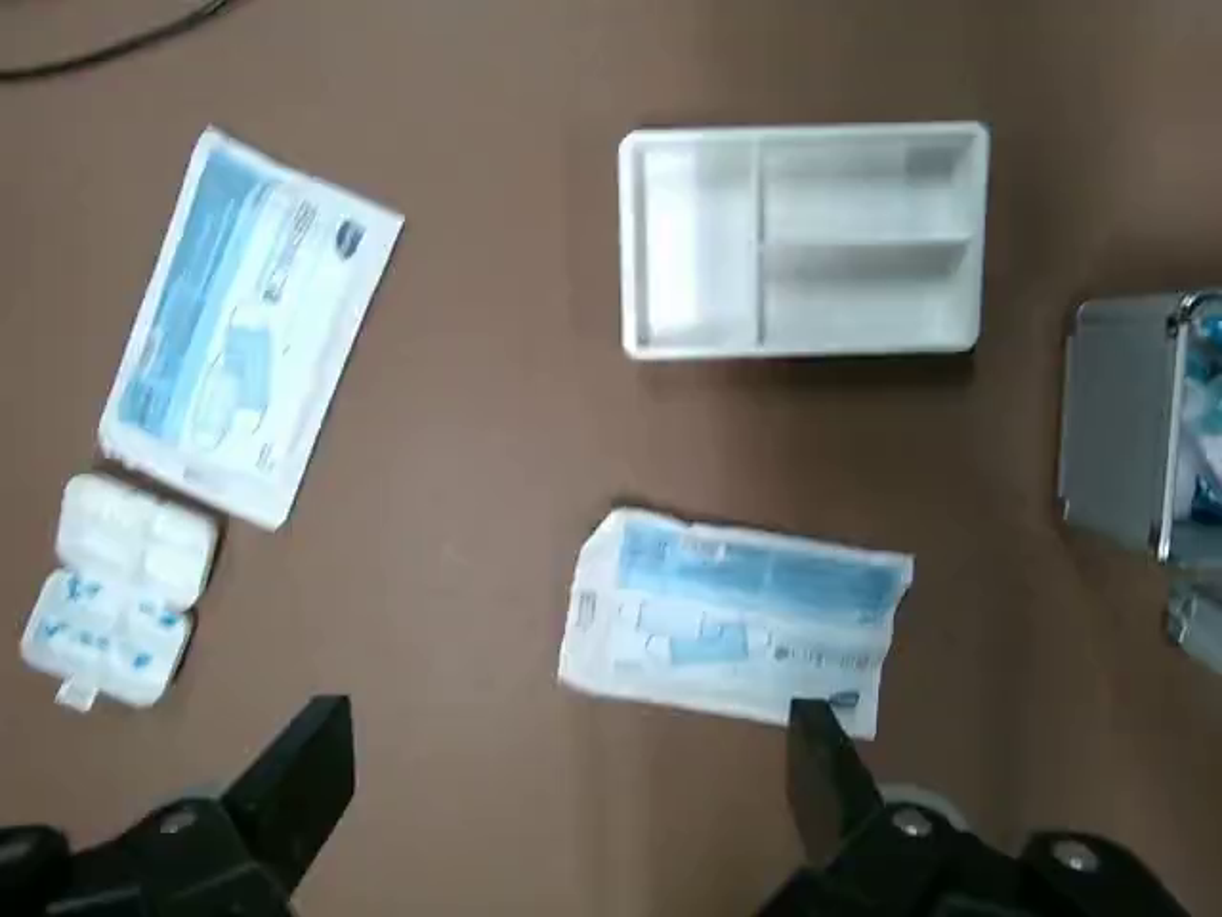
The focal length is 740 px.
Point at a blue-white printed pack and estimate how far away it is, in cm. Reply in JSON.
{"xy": [273, 256], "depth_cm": 51.3}
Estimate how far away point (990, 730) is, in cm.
56.9
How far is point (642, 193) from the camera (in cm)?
50.2
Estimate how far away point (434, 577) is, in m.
0.558
